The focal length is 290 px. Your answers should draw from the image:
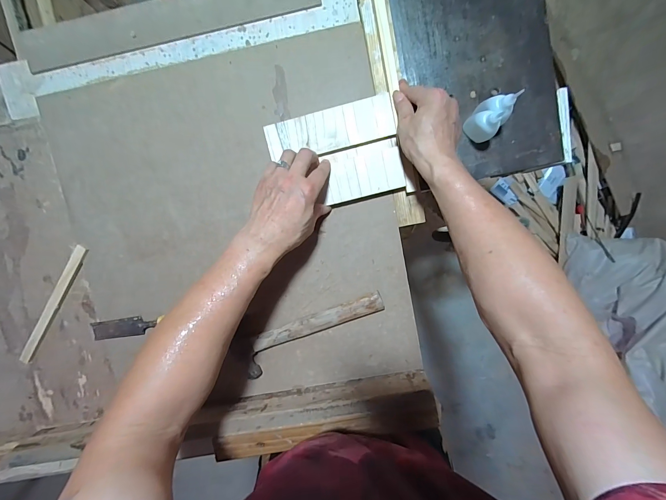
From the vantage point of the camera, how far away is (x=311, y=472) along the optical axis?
26.7 cm

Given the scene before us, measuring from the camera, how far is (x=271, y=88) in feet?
1.509

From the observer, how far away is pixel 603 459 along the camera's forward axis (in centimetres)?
19.2

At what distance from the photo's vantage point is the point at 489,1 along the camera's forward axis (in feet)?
1.524

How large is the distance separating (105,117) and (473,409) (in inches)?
62.50

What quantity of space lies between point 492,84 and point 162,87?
20.67 inches

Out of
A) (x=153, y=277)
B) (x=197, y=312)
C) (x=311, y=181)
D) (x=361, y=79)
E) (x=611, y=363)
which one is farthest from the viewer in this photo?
(x=153, y=277)

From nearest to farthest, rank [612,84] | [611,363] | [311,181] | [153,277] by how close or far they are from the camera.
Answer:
[611,363]
[311,181]
[153,277]
[612,84]

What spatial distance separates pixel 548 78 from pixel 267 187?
48.1 centimetres

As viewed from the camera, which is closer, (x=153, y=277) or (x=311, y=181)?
(x=311, y=181)

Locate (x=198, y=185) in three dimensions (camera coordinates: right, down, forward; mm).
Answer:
(-220, -106, 479)

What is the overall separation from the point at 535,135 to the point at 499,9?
20.5cm

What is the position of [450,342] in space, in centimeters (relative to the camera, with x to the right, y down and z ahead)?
(54.9, 43.1, 136.8)

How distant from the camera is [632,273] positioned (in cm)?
103.5

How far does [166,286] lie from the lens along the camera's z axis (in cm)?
50.5

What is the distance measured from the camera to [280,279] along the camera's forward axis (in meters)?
0.493

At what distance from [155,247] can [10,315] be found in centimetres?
30.9

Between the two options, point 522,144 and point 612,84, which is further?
point 612,84

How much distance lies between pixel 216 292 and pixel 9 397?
0.565 meters

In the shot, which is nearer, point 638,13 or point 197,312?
point 197,312

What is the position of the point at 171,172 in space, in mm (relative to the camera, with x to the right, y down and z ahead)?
(-264, -126, 479)

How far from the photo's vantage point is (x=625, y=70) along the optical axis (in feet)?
3.590

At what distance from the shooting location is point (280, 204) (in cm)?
36.6
